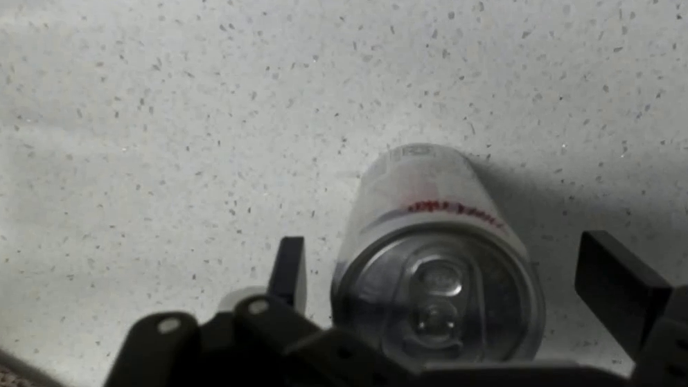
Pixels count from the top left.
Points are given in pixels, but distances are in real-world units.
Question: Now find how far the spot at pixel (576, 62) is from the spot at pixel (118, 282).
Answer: 235 mm

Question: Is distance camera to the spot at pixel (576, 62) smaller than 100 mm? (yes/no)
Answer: No

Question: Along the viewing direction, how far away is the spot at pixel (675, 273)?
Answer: 228 mm

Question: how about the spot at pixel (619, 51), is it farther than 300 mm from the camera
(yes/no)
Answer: No

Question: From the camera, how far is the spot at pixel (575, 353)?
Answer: 242 mm

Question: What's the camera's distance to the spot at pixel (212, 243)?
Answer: 245 mm

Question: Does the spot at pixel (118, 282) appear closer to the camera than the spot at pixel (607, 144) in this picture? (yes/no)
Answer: No

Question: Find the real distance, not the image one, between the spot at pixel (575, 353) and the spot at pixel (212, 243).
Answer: 182 mm

